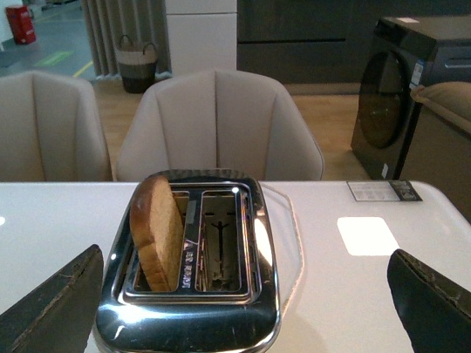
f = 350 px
Q1. whats the distance gripper tips -> the toaster @ (191, 318)
Measure in centimetres.
A1. 18.4 centimetres.

